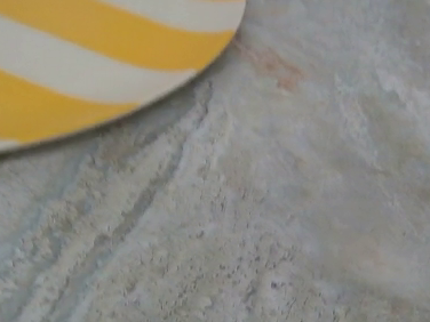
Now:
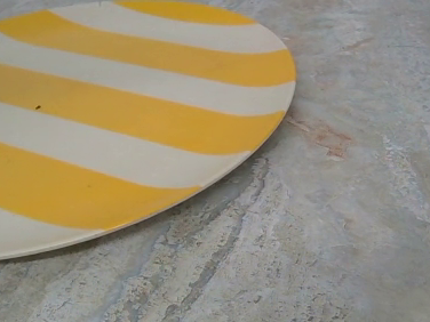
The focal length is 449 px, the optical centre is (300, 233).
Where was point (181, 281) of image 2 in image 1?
[112, 209]
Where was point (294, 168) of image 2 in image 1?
[240, 97]
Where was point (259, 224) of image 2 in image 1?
[201, 154]
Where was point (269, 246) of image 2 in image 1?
[212, 178]
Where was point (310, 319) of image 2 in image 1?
[257, 258]
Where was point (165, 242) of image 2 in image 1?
[92, 164]
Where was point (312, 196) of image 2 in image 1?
[260, 130]
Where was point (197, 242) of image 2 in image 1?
[130, 167]
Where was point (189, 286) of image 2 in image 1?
[121, 215]
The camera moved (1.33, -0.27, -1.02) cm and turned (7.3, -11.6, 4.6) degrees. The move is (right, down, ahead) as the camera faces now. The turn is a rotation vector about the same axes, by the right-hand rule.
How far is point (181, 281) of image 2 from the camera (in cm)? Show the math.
Same point in image 1: (112, 209)
Lens distortion: small
With the camera's turn undone = (112, 209) rotated by (-7.3, 11.6, -4.6) degrees = (212, 277)
Shift in x = 212 - 181 = 31 px
Pixels from centre = 212 - 300 = -88 px
Depth = (focal length * move right - pixels from centre * move ahead) / shift = (449 * 1.33 - (-88) * (-1.02)) / 31 = (597.17 - 89.76) / 31 = 507.41 / 31 = 16.4 cm
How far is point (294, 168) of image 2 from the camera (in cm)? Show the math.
Same point in image 1: (240, 97)
Lens distortion: small
With the camera's turn undone = (240, 97) rotated by (-7.3, 11.6, -4.6) degrees = (324, 160)
Shift in x = 324 - 294 = 30 px
Pixels from centre = 324 - 300 = 24 px
Depth = (focal length * move right - pixels from centre * move ahead) / shift = (449 * 1.33 - 24 * (-1.02)) / 30 = (597.17 - (-24.48)) / 30 = 621.65 / 30 = 20.7 cm
